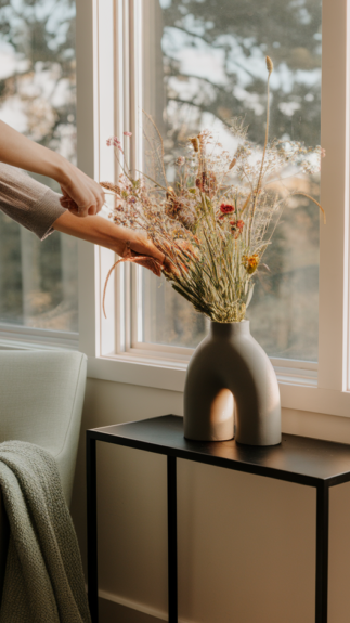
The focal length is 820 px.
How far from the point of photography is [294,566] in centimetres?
204

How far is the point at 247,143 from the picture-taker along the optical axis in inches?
87.9

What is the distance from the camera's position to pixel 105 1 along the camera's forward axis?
2.52 meters

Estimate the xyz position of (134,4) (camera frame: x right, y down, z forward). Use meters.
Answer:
(-0.12, -0.93, 2.53)

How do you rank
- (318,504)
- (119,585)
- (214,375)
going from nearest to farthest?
(318,504) < (214,375) < (119,585)

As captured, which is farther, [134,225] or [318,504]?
[134,225]

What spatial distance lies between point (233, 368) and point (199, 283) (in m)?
0.21

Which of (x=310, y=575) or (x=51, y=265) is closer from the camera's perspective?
(x=310, y=575)

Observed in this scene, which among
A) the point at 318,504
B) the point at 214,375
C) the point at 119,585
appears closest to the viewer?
the point at 318,504

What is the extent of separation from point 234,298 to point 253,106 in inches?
25.1

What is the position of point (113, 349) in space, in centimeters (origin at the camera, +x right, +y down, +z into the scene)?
(-20, 12, 260)

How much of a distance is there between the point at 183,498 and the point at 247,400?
0.59m

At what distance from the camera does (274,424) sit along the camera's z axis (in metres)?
1.87

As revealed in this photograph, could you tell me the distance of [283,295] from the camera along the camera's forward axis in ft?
7.21

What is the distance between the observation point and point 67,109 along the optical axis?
2.80m

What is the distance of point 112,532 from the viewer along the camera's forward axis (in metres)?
2.51

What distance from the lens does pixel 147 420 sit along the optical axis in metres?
2.19

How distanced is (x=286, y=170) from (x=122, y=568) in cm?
129

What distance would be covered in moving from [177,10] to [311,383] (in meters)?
1.17

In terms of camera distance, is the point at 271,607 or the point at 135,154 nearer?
the point at 271,607

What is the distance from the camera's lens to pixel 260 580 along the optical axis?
6.95 feet

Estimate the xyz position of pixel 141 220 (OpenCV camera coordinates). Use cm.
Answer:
(-8, -22, 197)

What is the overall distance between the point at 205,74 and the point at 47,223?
72 centimetres
